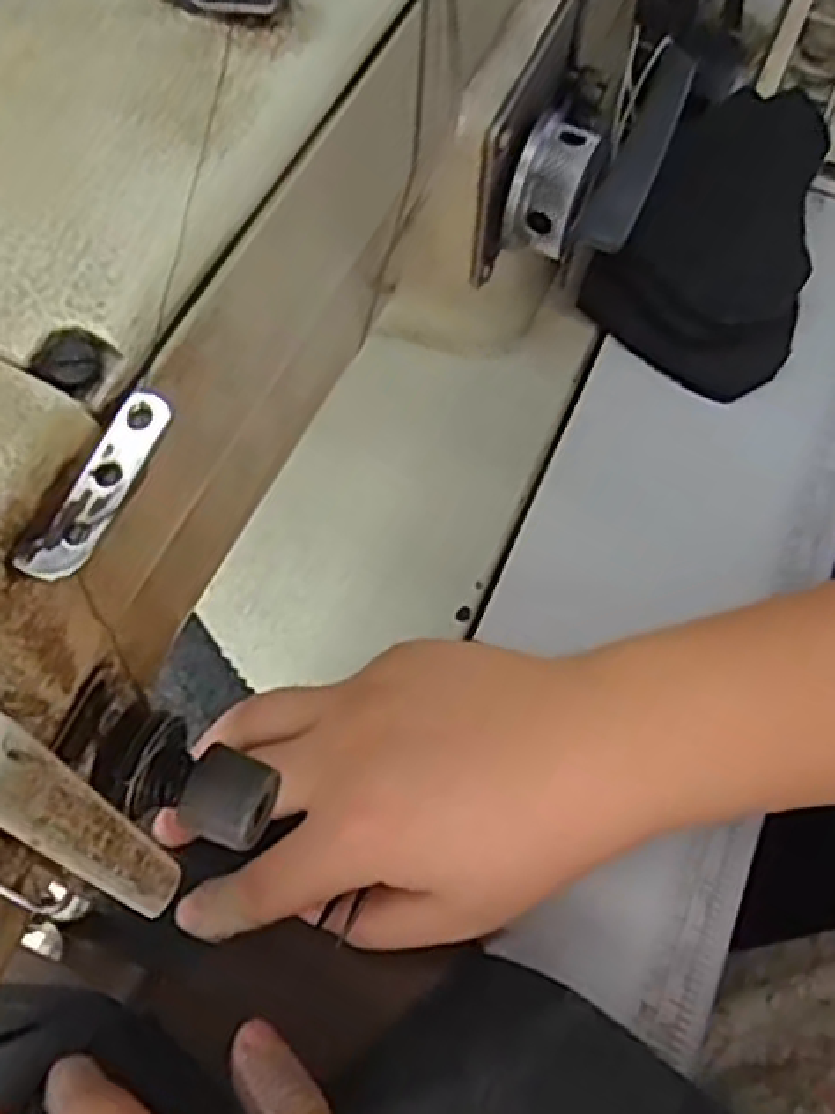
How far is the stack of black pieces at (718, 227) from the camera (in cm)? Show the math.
Endpoints: (817, 104), (647, 364)
True size ≈ 13.5 cm
Size in the image = sqrt((817 - 647)^2 + (364 - 104)^2) = 311 px
Focal length ≈ 1050 px
Depth = focal length * true size / size in the image = 1050 * 13.5 / 311 = 45.6 cm
